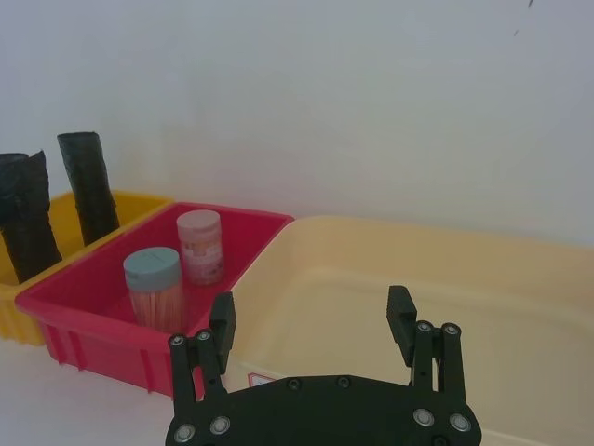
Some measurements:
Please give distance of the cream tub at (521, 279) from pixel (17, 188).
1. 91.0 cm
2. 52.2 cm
2
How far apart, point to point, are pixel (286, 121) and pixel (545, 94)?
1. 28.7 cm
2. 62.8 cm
1
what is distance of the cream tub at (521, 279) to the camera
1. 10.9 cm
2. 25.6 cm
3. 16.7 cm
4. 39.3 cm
4
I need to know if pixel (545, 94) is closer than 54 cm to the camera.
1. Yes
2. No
1
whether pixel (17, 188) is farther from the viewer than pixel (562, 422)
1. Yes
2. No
1
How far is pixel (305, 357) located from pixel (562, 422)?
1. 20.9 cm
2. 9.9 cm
1
